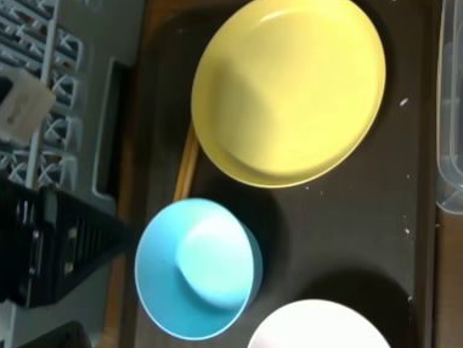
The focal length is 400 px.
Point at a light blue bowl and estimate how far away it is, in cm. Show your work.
Location: (199, 262)
Opposite edges: (149, 224), (239, 314)
Apparent size = √((239 − 149)² + (314 − 224)²) = 127 px
Real size ≈ 11.5 cm
Distance from the camera = focal length × real size / apparent size = 400 × 11.5 / 127 = 36.2 cm
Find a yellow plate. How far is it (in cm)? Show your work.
Location: (288, 83)
Opposite edges: (193, 91), (382, 91)
Apparent size = 382 − 193 = 189 px
Real size ≈ 18.0 cm
Distance from the camera = focal length × real size / apparent size = 400 × 18.0 / 189 = 38.1 cm
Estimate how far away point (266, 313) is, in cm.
35.6
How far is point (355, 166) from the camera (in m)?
0.34
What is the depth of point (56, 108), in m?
0.37
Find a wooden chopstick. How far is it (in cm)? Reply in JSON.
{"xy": [191, 141], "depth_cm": 39.9}
